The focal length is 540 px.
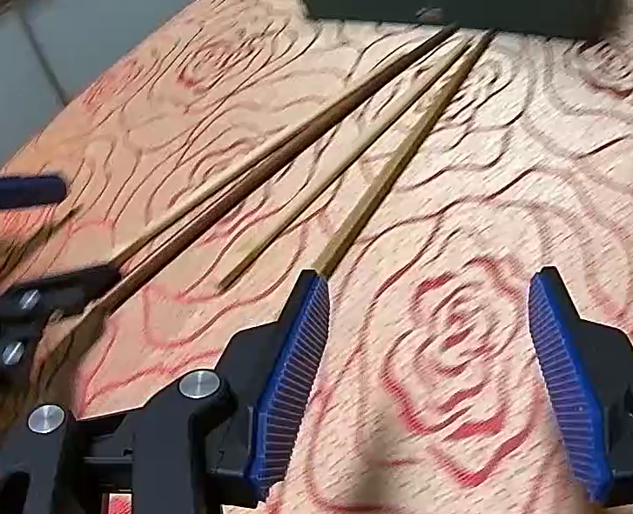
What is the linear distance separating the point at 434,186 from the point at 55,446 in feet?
0.598

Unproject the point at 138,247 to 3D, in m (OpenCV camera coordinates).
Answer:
(-0.085, -0.002, 0.247)

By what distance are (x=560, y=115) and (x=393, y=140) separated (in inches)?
3.15

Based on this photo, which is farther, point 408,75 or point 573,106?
point 408,75

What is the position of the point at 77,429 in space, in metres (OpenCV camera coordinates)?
(-0.041, 0.030, 0.082)

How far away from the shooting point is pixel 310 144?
0.262m

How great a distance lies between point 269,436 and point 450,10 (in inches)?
11.25

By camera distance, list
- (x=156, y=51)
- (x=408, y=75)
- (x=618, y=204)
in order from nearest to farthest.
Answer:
(x=618, y=204), (x=408, y=75), (x=156, y=51)

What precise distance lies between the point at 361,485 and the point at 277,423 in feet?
0.258

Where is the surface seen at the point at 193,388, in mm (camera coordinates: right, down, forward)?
(-21, 22, 87)

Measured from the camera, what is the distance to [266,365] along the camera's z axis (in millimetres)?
94

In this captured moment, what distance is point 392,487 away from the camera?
0.487 feet

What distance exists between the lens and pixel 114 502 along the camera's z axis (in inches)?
6.59

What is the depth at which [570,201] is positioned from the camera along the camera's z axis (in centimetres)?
19.3

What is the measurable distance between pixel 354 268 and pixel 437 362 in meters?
0.052

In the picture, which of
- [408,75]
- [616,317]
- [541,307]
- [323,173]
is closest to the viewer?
[541,307]

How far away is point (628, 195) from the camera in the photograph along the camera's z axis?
0.606ft

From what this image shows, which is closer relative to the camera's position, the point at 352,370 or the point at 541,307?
the point at 541,307

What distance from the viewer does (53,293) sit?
8.20 inches

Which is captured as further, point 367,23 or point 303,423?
point 367,23

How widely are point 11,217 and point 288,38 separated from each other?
0.222 metres

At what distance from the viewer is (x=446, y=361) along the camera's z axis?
0.554 feet

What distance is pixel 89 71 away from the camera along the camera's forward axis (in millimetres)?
738
